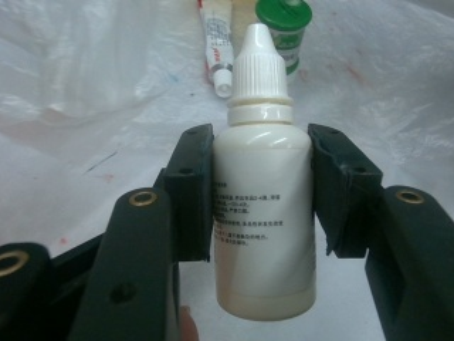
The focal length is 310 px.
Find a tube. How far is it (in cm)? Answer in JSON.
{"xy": [217, 43], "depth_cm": 24.3}
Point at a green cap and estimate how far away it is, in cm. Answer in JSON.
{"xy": [284, 22], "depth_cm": 20.4}
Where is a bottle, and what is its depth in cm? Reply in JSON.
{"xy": [263, 213], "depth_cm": 8.0}
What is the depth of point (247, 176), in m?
0.080
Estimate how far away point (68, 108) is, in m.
0.211
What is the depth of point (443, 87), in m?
0.261
